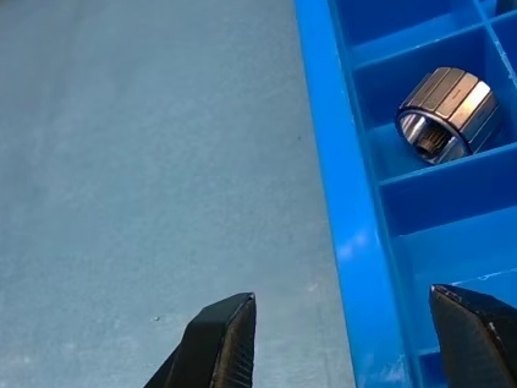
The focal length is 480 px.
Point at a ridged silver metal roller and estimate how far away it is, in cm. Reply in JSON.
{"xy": [449, 118], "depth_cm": 17.0}
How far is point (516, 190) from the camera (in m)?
0.17
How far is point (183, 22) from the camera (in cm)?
34.3
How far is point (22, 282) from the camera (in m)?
0.28
